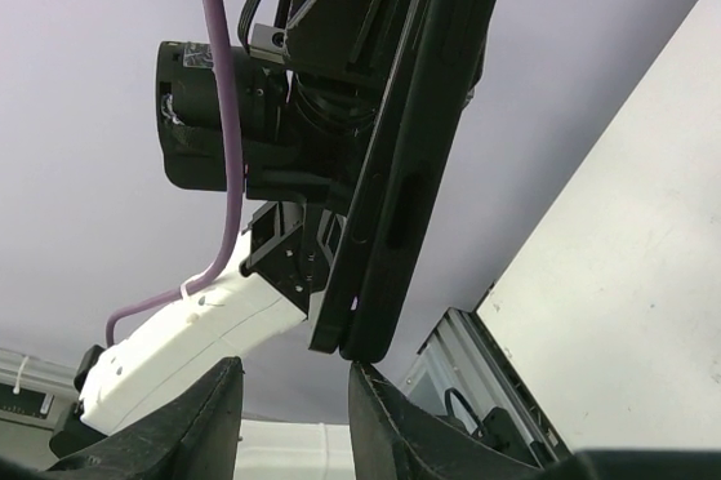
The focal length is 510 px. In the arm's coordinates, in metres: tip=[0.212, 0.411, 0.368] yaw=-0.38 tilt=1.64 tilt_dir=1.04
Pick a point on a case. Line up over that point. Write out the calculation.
Case: pixel (401, 178)
Spot straight below the gripper: right of the picture
Gap right in the picture ≈ 0.064 m (measured parallel to the ground, though from here the point appears left of the landing spot)
Gap up in the picture ≈ 0.003 m
Picture right, in the arm's axes = (cos(yaw), sin(yaw)) = (cos(-0.38), sin(-0.38)) = (0.929, -0.371)
Picture up, in the arm's axes = (-sin(yaw), cos(yaw)) = (0.371, 0.929)
Move = gap right × picture right + gap up × picture up = 0.064 × (0.929, -0.371) + 0.003 × (0.371, 0.929) = (0.061, -0.021) m
New position = tip + move = (0.212, 0.411) + (0.061, -0.021) = (0.273, 0.390) m
Distance to move = √(0.061² + (-0.021)²) = 0.065 m
Lined up before moving (within 0.02 m)? 0.065 ≥ 0.02, so no
